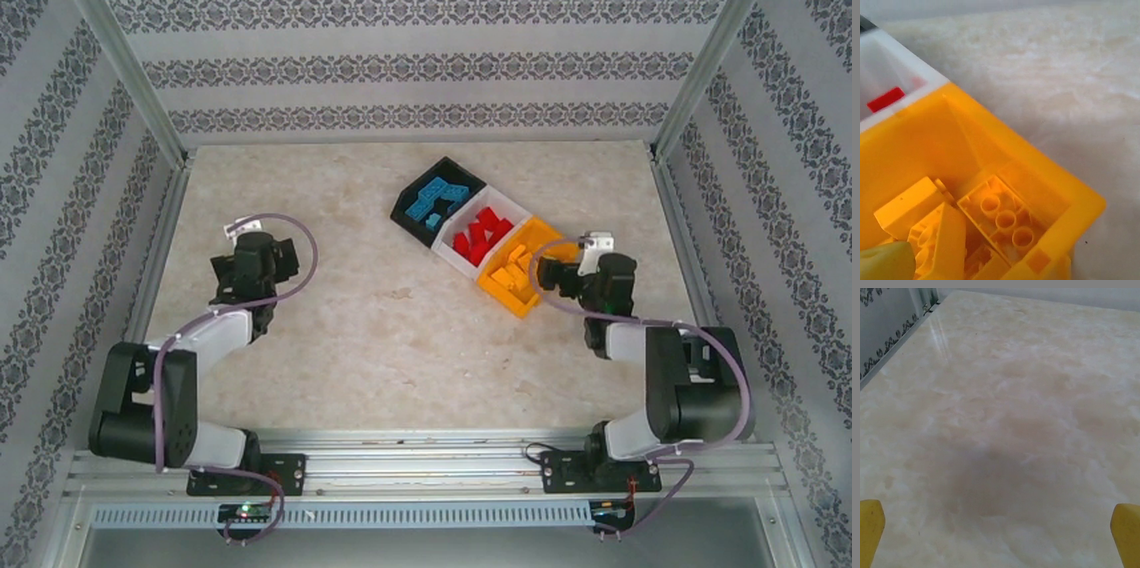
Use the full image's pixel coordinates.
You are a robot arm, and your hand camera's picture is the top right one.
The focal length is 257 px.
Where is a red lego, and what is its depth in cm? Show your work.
Pixel: (886, 99)
Edges: (869, 109), (902, 90)
Size in pixels = √((902 − 869)² + (109 − 90)²) = 38 px
Actual size ≈ 3.2 cm
Depth = focal length × actual size / size in pixels = 257 × 3.2 / 38 = 21.6 cm
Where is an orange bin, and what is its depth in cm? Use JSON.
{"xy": [909, 143], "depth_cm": 15.3}
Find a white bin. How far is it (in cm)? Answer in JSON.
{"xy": [870, 72], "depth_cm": 22.2}
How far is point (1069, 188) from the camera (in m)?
0.109
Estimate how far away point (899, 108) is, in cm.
14.9
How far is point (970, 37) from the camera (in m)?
0.356
